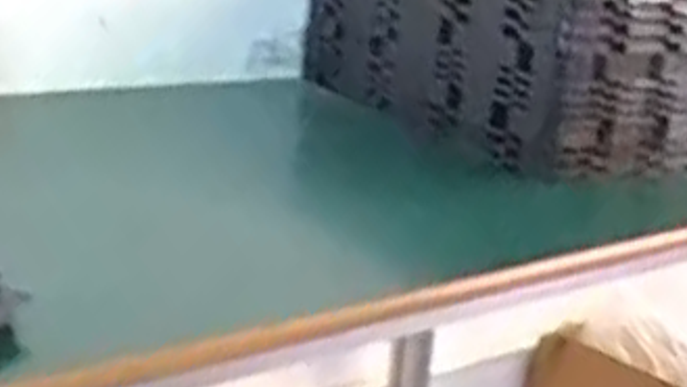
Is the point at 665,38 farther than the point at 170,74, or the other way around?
the point at 170,74

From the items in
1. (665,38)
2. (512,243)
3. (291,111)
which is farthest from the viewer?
(291,111)

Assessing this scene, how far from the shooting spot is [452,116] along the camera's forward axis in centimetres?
131.5

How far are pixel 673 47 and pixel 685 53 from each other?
17 millimetres

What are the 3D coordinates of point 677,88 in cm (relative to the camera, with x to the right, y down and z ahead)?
(31.5, -9.9, 124.4)

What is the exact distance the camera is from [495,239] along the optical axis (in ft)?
4.511

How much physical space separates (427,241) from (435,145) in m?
0.144

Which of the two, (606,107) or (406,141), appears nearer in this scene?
(606,107)

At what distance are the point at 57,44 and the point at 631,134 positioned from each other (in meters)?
0.605

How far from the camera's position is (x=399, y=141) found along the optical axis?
55.02 inches

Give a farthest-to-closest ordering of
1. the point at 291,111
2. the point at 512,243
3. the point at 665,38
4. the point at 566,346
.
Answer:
the point at 566,346 > the point at 291,111 > the point at 512,243 > the point at 665,38

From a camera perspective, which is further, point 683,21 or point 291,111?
point 291,111

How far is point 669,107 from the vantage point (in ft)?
4.105

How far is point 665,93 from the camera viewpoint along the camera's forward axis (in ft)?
4.074

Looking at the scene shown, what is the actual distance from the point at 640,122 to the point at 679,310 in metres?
0.622

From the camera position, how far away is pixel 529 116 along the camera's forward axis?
124.0 centimetres

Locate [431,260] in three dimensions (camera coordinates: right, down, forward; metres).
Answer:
(0.096, 0.073, 1.466)

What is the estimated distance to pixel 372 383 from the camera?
5.732ft

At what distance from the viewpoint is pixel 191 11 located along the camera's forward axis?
1.455m

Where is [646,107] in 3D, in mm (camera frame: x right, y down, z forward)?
(284, -81, 1242)

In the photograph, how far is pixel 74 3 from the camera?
4.648ft

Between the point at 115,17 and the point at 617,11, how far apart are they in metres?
0.536

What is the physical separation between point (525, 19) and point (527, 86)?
62mm
